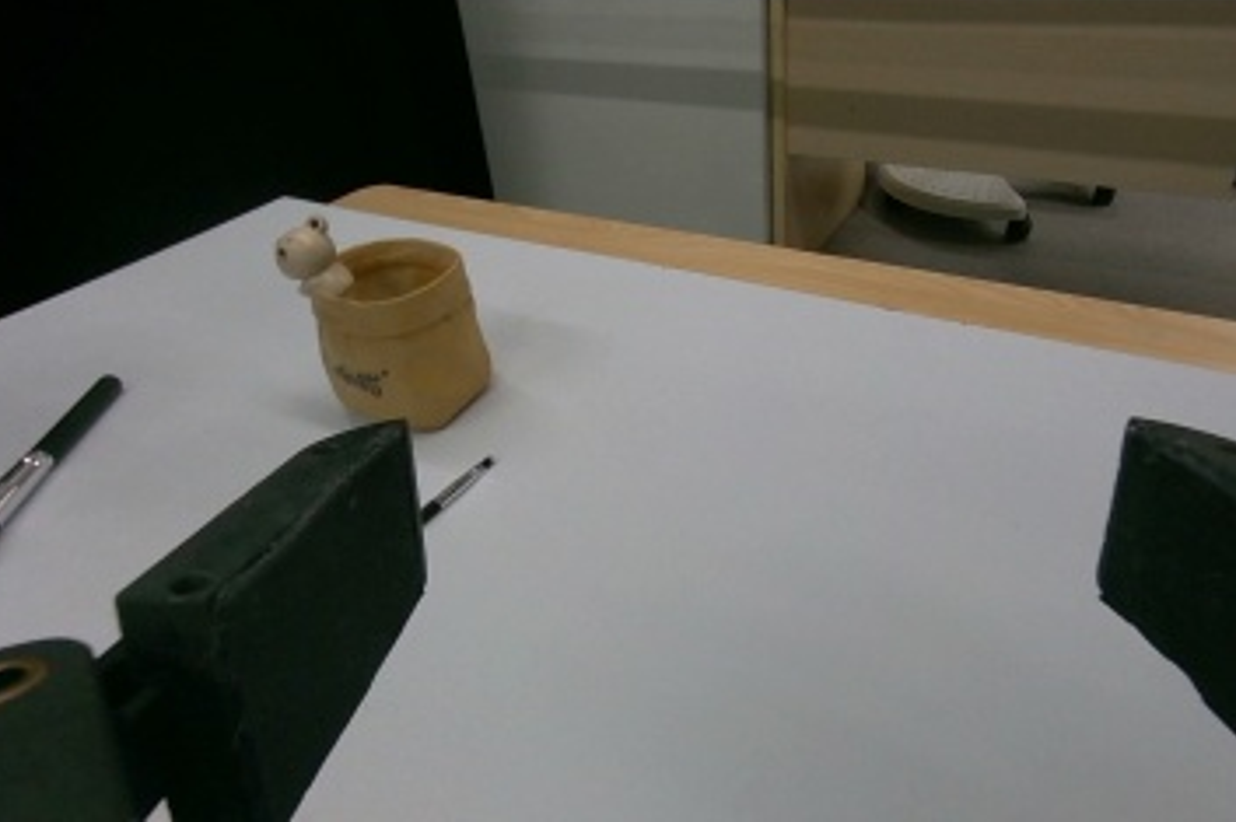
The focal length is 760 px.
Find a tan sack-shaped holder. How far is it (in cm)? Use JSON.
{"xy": [397, 330], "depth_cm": 35.4}
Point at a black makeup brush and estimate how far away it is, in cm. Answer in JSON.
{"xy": [19, 473], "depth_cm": 36.8}
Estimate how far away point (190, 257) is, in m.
0.597
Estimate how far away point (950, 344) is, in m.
0.423
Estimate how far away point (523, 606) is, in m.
0.295
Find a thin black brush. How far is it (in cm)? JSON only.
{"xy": [456, 491], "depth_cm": 35.0}
